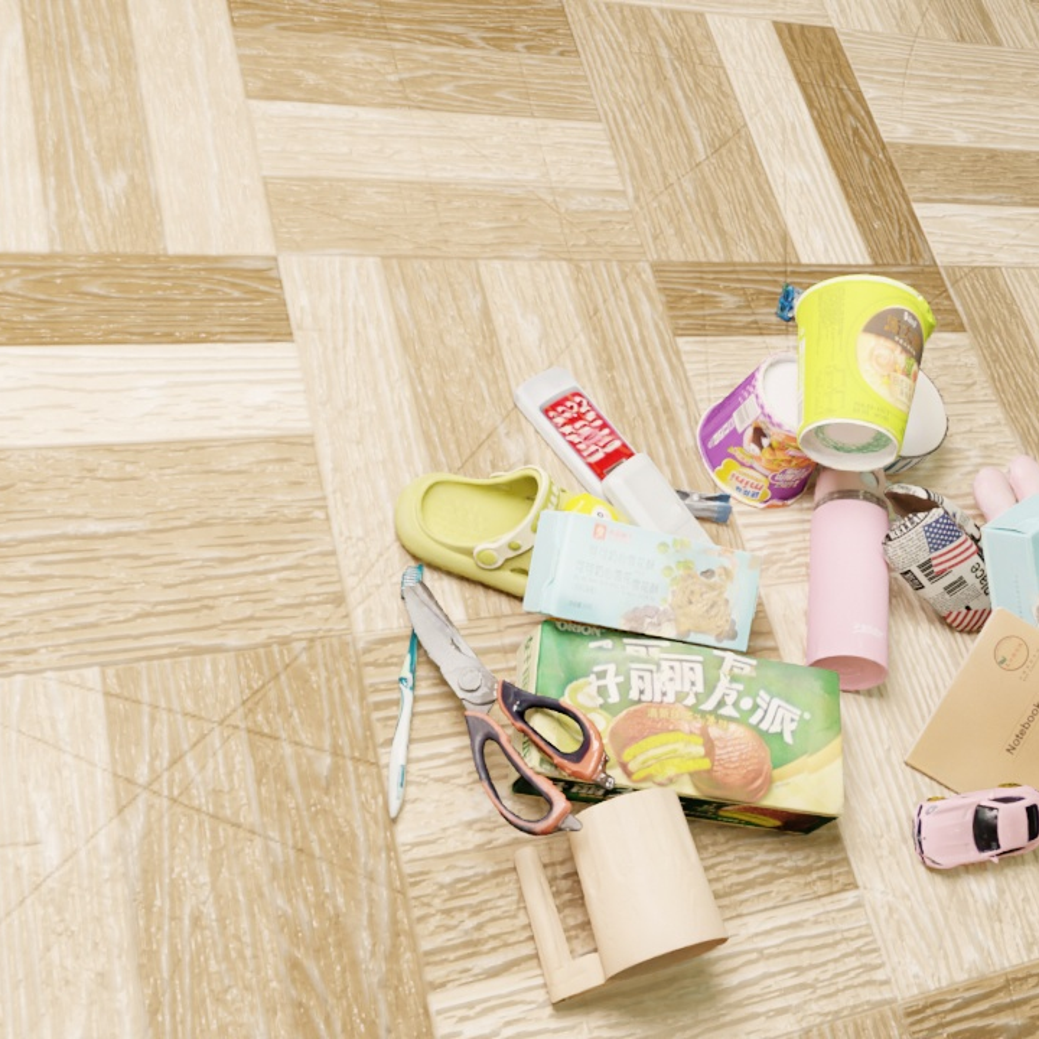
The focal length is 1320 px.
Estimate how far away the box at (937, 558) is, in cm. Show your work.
Endpoints: (884, 493), (990, 599)
True span ≈ 12.4 cm
Span in pixels = √((990 − 884)² + (599 − 493)²) = 150 px
Distance from the camera = focal length × true span / span in pixels = 1320 × 12.4 / 150 = 109.1 cm
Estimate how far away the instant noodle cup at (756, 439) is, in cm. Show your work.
Endpoints: (772, 356), (772, 507)
True span ≈ 12.7 cm
Span in pixels = 507 − 356 = 151 px
Distance from the camera = focal length × true span / span in pixels = 1320 × 12.7 / 151 = 111.0 cm
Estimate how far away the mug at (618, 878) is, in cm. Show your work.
Endpoints: (529, 925), (701, 862)
True span ≈ 12.0 cm
Span in pixels = √((701 − 529)² + (925 − 862)²) = 183 px
Distance from the camera = focal length × true span / span in pixels = 1320 × 12.0 / 183 = 86.6 cm
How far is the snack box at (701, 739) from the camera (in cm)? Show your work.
Endpoints: (518, 682), (841, 740)
True span ≈ 23.7 cm
Span in pixels = √((841 − 518)² + (740 − 682)²) = 328 px
Distance from the camera = focal length × true span / span in pixels = 1320 × 23.7 / 328 = 95.4 cm
